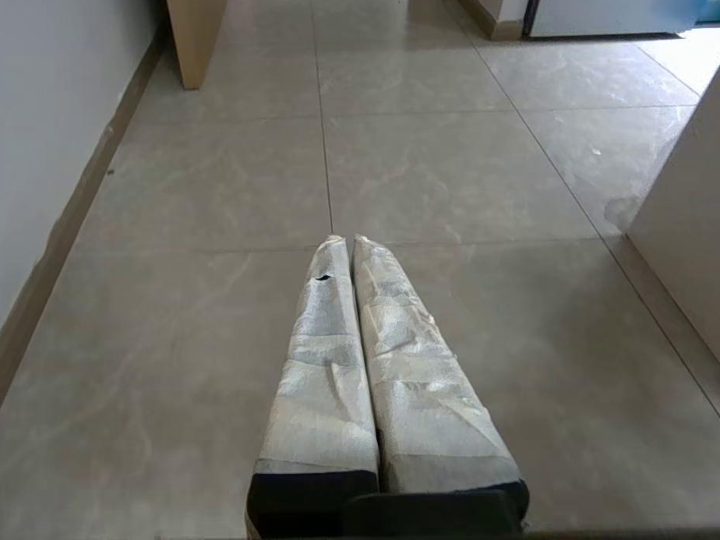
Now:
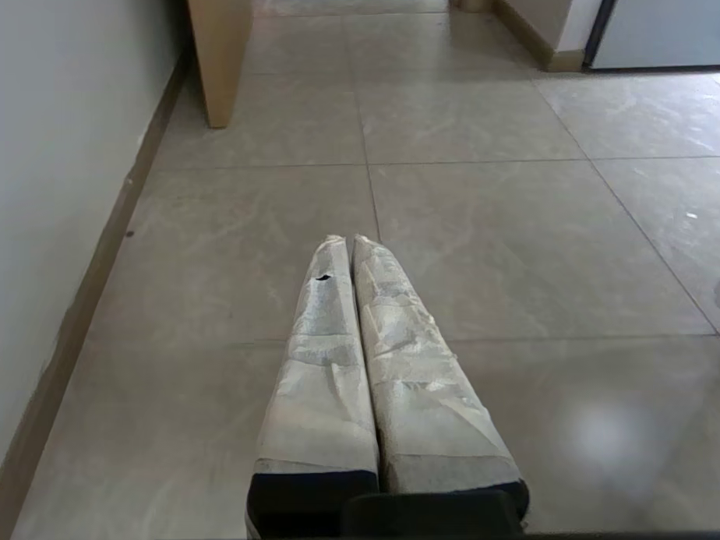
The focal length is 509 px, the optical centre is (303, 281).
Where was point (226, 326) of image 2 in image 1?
[191, 238]
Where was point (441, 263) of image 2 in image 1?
[377, 190]
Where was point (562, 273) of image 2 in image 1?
[480, 196]
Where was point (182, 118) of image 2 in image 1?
[160, 81]
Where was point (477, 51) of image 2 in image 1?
[430, 24]
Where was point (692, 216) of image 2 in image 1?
[597, 153]
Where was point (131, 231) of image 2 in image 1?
[111, 170]
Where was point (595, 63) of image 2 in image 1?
[533, 32]
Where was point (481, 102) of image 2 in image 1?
[429, 66]
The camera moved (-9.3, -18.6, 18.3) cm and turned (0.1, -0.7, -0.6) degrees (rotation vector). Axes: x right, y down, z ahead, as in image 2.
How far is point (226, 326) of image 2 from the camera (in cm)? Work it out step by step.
Same point in image 1: (191, 238)
Lens distortion: small
With the camera's turn undone = (191, 238) rotated by (-0.1, 0.7, 0.6) degrees = (198, 238)
Disparity in y = 238 − 326 = -88 px
Pixels from centre = 238 − 281 = -43 px
Depth = (focal length × move down − pixels from centre × move ahead) ÷ disparity = (509 × (-18.6) − (-43) × 18.3) ÷ (-88) = (-9467.4 − (-786.9)) ÷ (-88) = -8680.5 ÷ (-88) = 98.6 cm
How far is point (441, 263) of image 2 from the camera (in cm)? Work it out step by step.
Same point in image 1: (377, 190)
Lens distortion: small
With the camera's turn undone = (377, 190) rotated by (-0.1, 0.7, 0.6) degrees = (384, 192)
Disparity in y = 192 − 263 = -71 px
Pixels from centre = 192 − 281 = -89 px
Depth = (focal length × move down − pixels from centre × move ahead) ÷ disparity = (509 × (-18.6) − (-89) × 18.3) ÷ (-71) = (-9467.4 − (-1628.7)) ÷ (-71) = -7838.7 ÷ (-71) = 110.4 cm
